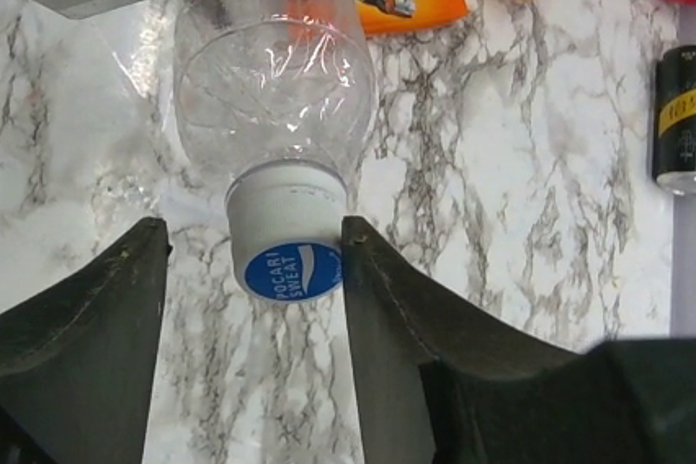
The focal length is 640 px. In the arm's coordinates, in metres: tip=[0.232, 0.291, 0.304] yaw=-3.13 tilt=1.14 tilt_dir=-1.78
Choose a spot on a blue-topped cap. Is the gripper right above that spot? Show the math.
Blue-topped cap: pixel (291, 247)
Going straight down, the gripper lands at: (252, 233)
Offset right in the image ≈ 0.008 m
Offset up in the image ≈ -0.003 m
Image right, in the arm's axes = (cos(yaw), sin(yaw)) = (cos(-3.13), sin(-3.13)) = (-1.000, -0.012)
Image up, in the arm's axes = (-sin(yaw), cos(yaw)) = (0.012, -1.000)
Move = offset right × image right + offset up × image up = 0.008 × (-1.000, -0.012) + (-0.003) × (0.012, -1.000) = (-0.008, 0.003) m
New position = tip + move = (0.232, 0.291) + (-0.008, 0.003) = (0.224, 0.294) m
Distance to move = √((-0.008)² + 0.003²) = 0.009 m
Lined up (within 0.02 m)? 0.009 < 0.02, so yes
